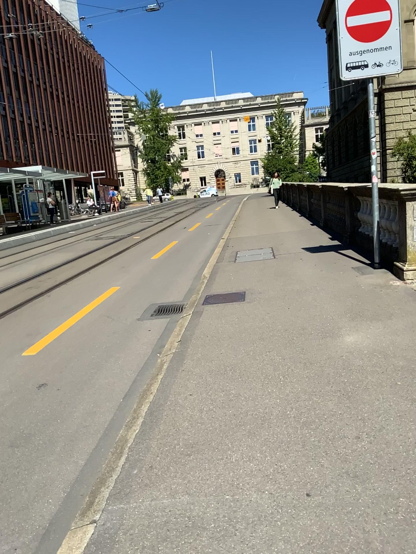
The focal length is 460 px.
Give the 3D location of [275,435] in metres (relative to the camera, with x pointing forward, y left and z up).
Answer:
(2.50, -0.36, -0.87)

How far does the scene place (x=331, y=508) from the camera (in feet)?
6.28

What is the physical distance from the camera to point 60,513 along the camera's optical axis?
2193mm

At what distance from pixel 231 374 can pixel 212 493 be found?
4.28 ft

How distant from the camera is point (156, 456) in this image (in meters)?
2.47

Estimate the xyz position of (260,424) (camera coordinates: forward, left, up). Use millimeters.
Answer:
(2635, -292, -850)

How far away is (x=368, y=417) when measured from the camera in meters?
2.56

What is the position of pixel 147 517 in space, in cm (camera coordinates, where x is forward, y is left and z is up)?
(201, 27, -105)

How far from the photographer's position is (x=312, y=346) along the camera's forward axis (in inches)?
145

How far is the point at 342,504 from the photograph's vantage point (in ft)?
6.33

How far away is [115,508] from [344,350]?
2.10 meters

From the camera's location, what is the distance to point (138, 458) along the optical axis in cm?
249

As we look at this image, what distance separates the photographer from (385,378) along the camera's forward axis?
9.86 ft

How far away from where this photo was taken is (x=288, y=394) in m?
2.94

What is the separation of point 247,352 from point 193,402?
2.86 feet
